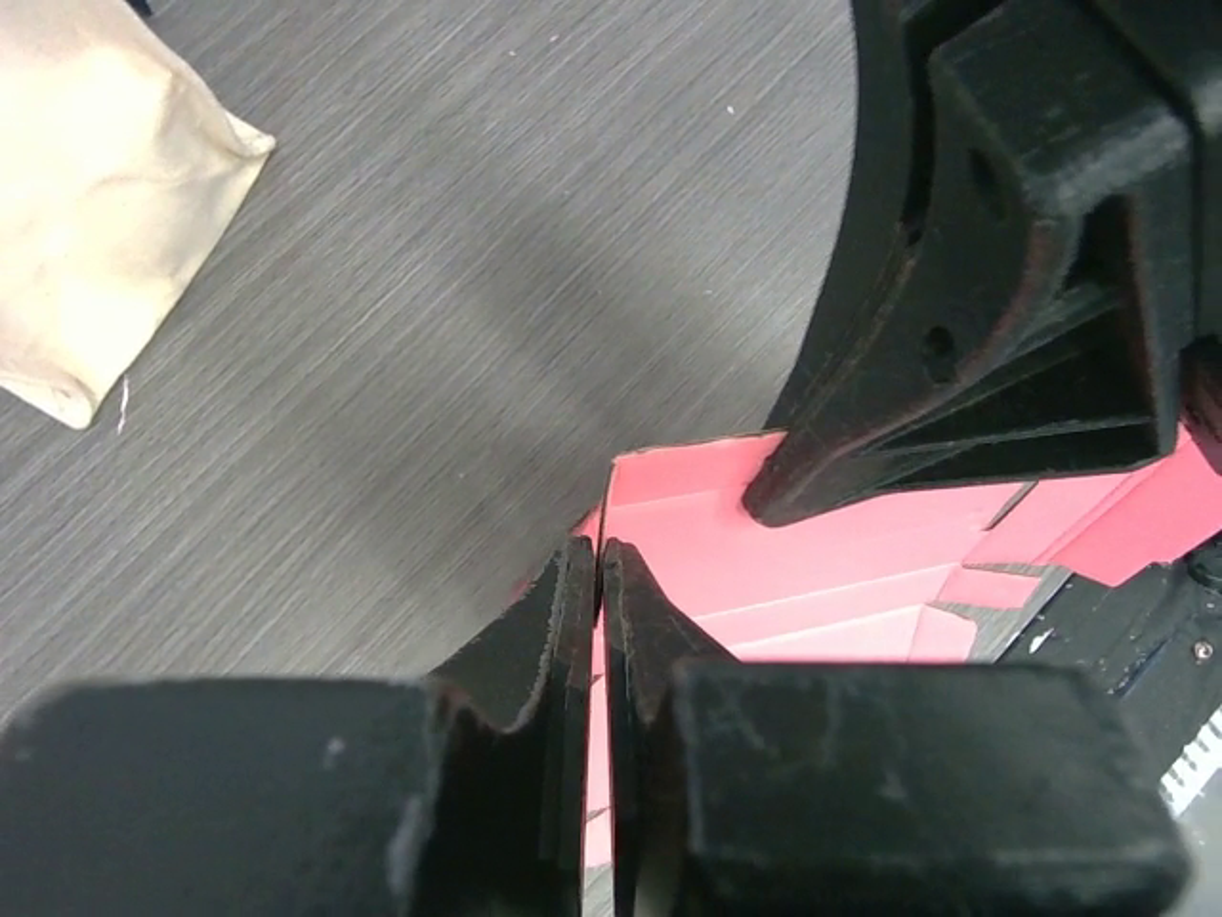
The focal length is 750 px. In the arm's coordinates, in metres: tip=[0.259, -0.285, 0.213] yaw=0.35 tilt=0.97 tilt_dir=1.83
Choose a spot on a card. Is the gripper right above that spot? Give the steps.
Card: at (764, 574)
Spot straight below the gripper: (544, 538)
Offset right in the image: about 0.051 m
Offset up in the image: about -0.007 m
Image right, in the arm's axes = (cos(yaw), sin(yaw)) = (cos(0.35), sin(0.35)) = (0.939, 0.343)
Image up, in the arm's axes = (-sin(yaw), cos(yaw)) = (-0.343, 0.939)
Move = offset right * image right + offset up * image up = 0.051 * (0.939, 0.343) + (-0.007) * (-0.343, 0.939) = (0.050, 0.011) m
Goal = tip + move = (0.259, -0.285) + (0.050, 0.011) = (0.309, -0.274) m
Length of the move = sqrt(0.050^2 + 0.011^2) = 0.051 m
Lined up (within 0.02 m)? 0.051 >= 0.02, so no
